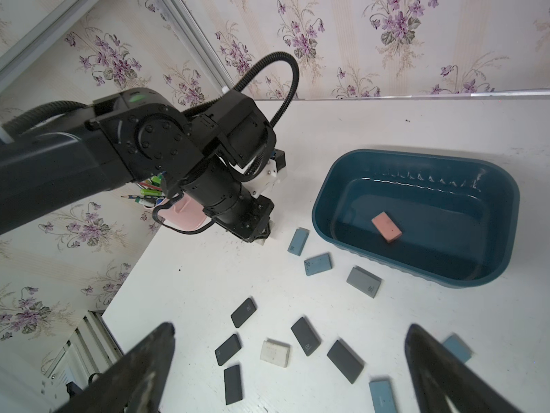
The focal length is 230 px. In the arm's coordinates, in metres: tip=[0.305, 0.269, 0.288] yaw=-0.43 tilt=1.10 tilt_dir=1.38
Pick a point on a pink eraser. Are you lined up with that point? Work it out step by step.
Pink eraser: pixel (384, 224)
Spot straight below the gripper: (375, 360)
Offset right in the picture ~ 0.049 m
Offset up in the picture ~ 0.173 m
Picture right, in the arm's axes = (cos(yaw), sin(yaw)) = (cos(-0.43), sin(-0.43)) = (0.909, -0.417)
Picture up, in the arm's axes = (-sin(yaw), cos(yaw)) = (0.417, 0.909)
Move = offset right * picture right + offset up * picture up = 0.049 * (0.909, -0.417) + 0.173 * (0.417, 0.909) = (0.117, 0.137) m
New position = tip + move = (0.305, 0.269) + (0.117, 0.137) = (0.422, 0.406) m
Length of the move = sqrt(0.117**2 + 0.137**2) = 0.180 m
Lined up (within 0.02 m)? 0.180 >= 0.02, so no
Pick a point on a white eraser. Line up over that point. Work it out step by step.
White eraser: pixel (274, 355)
Spot straight below the gripper: (375, 360)
Offset right in the picture ~ -0.146 m
Offset up in the picture ~ 0.007 m
Picture right, in the arm's axes = (cos(yaw), sin(yaw)) = (cos(-0.43), sin(-0.43)) = (0.909, -0.417)
Picture up, in the arm's axes = (-sin(yaw), cos(yaw)) = (0.417, 0.909)
Move = offset right * picture right + offset up * picture up = -0.146 * (0.909, -0.417) + 0.007 * (0.417, 0.909) = (-0.130, 0.067) m
New position = tip + move = (0.305, 0.269) + (-0.130, 0.067) = (0.175, 0.336) m
Length of the move = sqrt((-0.130)**2 + 0.067**2) = 0.146 m
Lined up before moving (within 0.02 m)? 0.146 >= 0.02, so no
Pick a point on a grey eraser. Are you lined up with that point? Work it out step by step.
Grey eraser: pixel (366, 281)
Spot straight below the gripper: (375, 360)
Offset right in the picture ~ 0.006 m (measured parallel to the ground, though from here the point appears left of the landing spot)
Offset up in the picture ~ 0.094 m
Picture right, in the arm's axes = (cos(yaw), sin(yaw)) = (cos(-0.43), sin(-0.43)) = (0.909, -0.417)
Picture up, in the arm's axes = (-sin(yaw), cos(yaw)) = (0.417, 0.909)
Move = offset right * picture right + offset up * picture up = 0.006 * (0.909, -0.417) + 0.094 * (0.417, 0.909) = (0.045, 0.083) m
New position = tip + move = (0.305, 0.269) + (0.045, 0.083) = (0.350, 0.352) m
Length of the move = sqrt(0.045**2 + 0.083**2) = 0.094 m
Lined up (within 0.02 m)? 0.094 >= 0.02, so no
